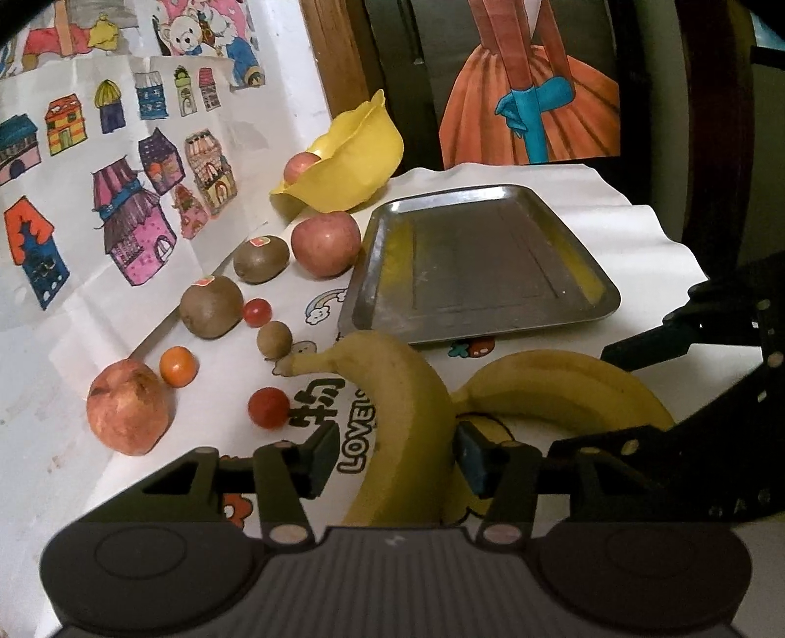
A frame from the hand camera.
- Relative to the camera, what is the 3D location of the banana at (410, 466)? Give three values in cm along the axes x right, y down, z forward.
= 0.6, 4.6, 12.7
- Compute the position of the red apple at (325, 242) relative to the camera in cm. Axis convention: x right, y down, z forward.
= -6.1, -8.6, 31.2
